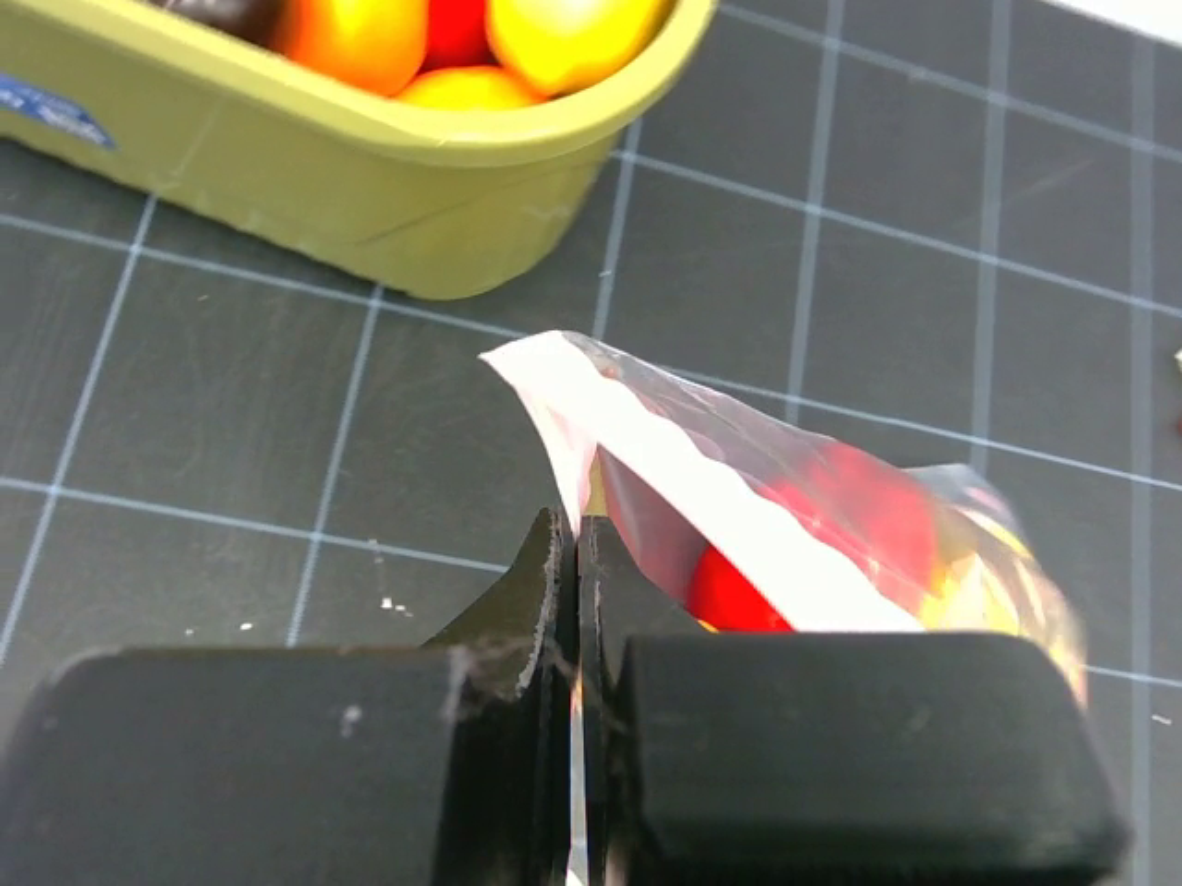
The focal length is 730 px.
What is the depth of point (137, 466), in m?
0.30
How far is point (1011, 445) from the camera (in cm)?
38.6
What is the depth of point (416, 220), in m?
0.23
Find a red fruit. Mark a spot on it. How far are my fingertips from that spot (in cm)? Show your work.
Where the fingertips would meet: pixel (576, 535), depth ~ 14.9 cm
Red fruit: pixel (457, 41), depth ~ 26.9 cm
Forward = object depth - fingertip depth = 26.9 - 14.9 = 12.0 cm
Right of the fingertips ~ -4.7 cm
Down from the fingertips ~ -17.0 cm
Distance = sqrt(forward**2 + right**2 + down**2) = sqrt(12.0**2 + (-4.7)**2 + (-17.0)**2) = 21.3 cm
